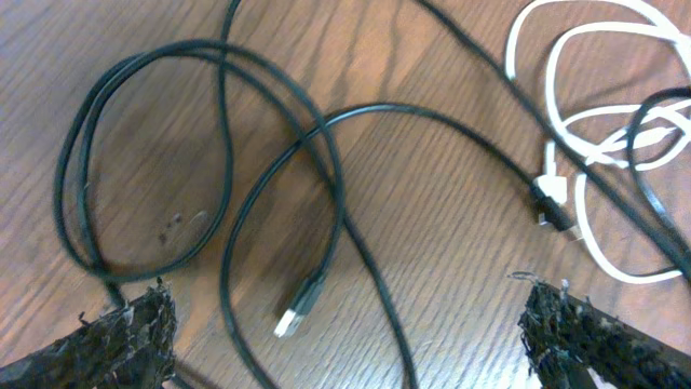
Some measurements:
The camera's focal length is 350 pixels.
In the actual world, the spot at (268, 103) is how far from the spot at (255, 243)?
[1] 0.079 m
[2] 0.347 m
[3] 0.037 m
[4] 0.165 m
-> 1
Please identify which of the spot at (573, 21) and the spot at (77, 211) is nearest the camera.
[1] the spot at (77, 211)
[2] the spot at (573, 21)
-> 1
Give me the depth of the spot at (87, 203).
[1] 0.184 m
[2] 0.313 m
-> 1
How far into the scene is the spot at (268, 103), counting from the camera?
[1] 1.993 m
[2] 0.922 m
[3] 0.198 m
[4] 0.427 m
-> 3
